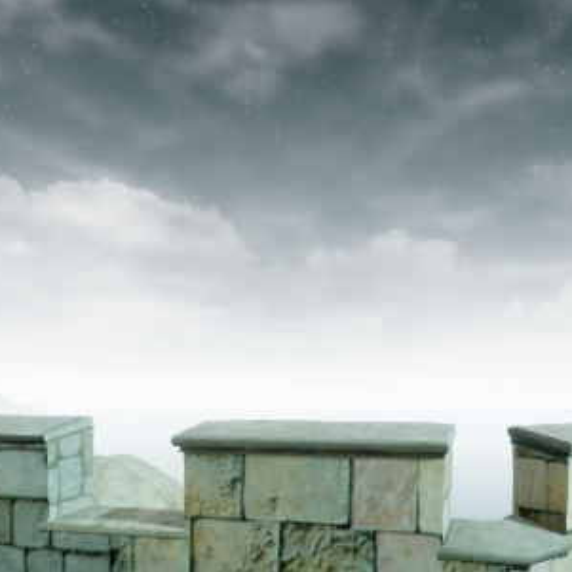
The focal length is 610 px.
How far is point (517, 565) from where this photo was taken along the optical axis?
160 inches

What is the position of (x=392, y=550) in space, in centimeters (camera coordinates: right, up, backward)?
(84, -212, -443)

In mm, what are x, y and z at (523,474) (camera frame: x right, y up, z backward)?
(2104, -1688, -4918)

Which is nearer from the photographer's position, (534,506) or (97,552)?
(534,506)

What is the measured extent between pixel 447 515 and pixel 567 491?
3.37 feet

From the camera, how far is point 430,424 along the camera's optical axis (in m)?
4.97

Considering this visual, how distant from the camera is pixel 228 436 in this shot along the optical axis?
16.6 ft

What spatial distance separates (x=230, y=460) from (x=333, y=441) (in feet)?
3.10

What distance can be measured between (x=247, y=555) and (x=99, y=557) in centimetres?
141

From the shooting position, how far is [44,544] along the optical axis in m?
5.57

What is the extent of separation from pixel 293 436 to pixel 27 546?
9.07 ft

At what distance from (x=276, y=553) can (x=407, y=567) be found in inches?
43.6

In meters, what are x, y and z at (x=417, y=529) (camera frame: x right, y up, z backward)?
(1.02, -1.93, -4.39)

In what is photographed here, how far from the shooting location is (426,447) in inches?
174

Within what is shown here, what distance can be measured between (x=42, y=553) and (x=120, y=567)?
79 centimetres

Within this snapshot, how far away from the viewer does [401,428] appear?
4.90 m

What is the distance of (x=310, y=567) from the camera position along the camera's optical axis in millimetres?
4644

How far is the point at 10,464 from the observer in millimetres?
5801

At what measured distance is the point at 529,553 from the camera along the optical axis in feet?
13.2
